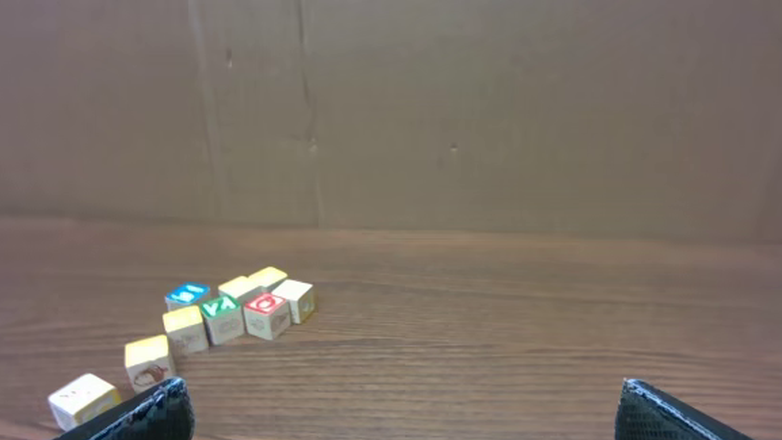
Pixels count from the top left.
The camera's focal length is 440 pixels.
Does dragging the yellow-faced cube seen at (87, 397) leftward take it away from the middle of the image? yes
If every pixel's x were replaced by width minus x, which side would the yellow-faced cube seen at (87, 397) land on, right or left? right
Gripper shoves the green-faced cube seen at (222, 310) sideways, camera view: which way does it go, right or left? left
